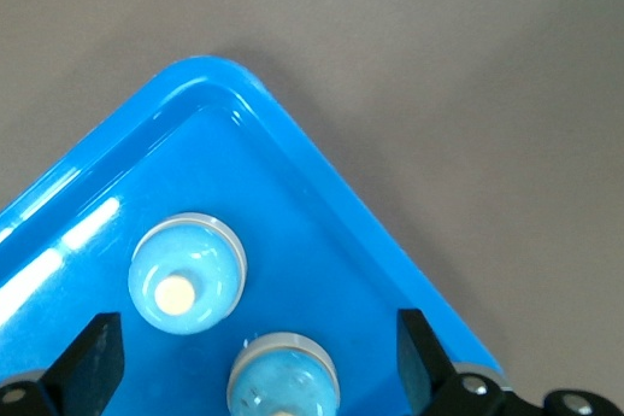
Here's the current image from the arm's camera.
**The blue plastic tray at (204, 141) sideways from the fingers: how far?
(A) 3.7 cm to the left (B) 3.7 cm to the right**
A

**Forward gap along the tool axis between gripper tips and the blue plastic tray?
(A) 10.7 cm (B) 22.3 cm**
A

